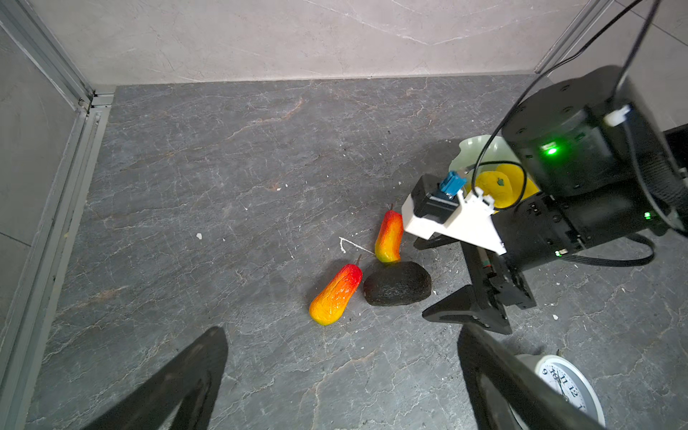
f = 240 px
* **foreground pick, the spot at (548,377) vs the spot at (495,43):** spot at (548,377)
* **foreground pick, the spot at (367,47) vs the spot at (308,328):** spot at (308,328)
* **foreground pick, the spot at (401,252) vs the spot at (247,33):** spot at (401,252)
